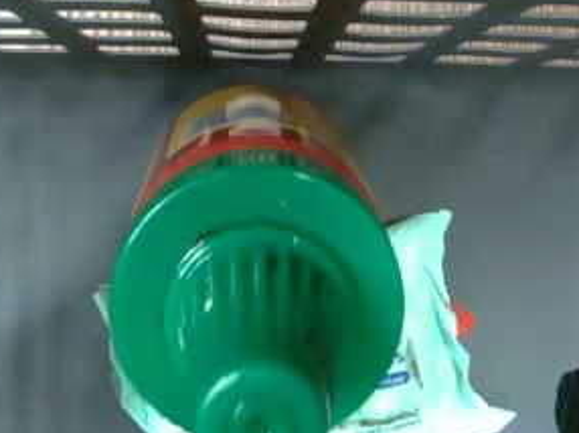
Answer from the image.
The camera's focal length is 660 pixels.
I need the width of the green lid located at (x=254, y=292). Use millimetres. 38 mm
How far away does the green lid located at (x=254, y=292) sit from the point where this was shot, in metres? 0.077 m
